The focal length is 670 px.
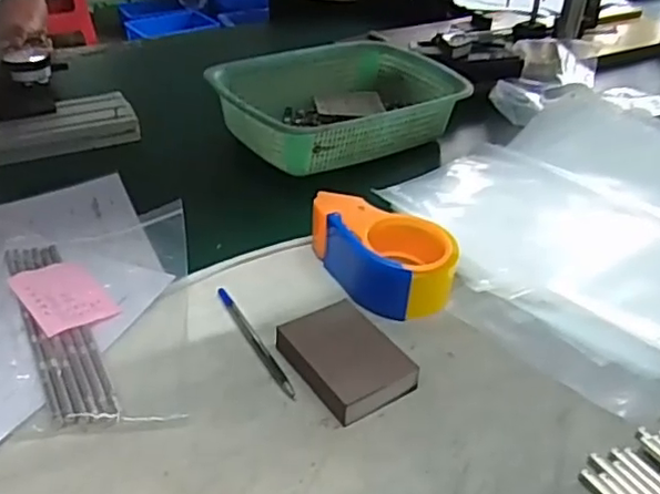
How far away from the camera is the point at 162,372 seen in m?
0.51

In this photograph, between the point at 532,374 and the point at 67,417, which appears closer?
the point at 67,417

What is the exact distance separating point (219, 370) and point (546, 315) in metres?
0.29

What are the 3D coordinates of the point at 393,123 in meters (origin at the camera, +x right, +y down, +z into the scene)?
(0.075, -0.148, 0.801)

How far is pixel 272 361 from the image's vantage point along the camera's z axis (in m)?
0.53

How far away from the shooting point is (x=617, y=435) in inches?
18.97

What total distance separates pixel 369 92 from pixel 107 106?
37.0 cm

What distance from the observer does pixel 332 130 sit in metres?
0.74

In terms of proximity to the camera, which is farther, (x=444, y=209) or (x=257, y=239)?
(x=444, y=209)

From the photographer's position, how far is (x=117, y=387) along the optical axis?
1.620ft

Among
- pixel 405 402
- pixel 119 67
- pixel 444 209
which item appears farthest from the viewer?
pixel 119 67

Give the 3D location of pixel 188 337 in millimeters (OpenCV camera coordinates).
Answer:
(-116, 74, 543)

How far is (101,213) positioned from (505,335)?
43.6 centimetres

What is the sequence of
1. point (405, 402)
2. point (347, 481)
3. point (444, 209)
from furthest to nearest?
point (444, 209)
point (405, 402)
point (347, 481)

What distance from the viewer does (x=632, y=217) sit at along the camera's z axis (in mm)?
717

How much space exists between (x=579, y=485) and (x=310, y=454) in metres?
0.18

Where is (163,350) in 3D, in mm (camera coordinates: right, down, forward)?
(-133, 83, 530)

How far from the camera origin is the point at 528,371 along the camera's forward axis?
1.739 ft

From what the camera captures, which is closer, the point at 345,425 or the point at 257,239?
the point at 345,425

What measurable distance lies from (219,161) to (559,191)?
415 millimetres

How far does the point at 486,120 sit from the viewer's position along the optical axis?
99.5cm

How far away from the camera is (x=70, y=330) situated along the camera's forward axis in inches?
21.50

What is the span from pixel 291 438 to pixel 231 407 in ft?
0.17
